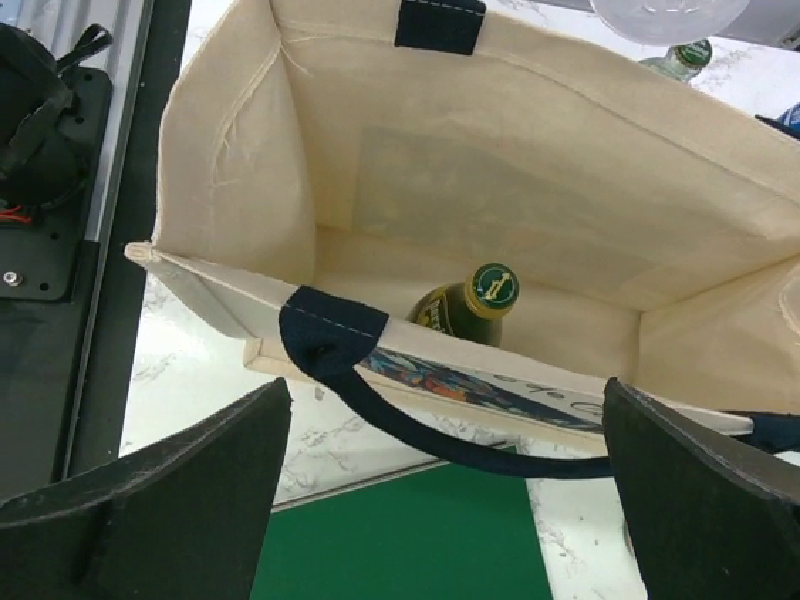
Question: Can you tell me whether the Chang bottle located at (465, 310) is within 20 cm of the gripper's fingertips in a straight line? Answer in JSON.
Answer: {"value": true}

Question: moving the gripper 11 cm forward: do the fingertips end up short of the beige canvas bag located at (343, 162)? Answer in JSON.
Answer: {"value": true}

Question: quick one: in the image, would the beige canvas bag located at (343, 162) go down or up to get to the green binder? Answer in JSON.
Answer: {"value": "down"}

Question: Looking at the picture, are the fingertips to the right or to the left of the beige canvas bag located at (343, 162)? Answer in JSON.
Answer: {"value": "right"}

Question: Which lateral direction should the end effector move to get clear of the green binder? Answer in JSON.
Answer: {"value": "right"}

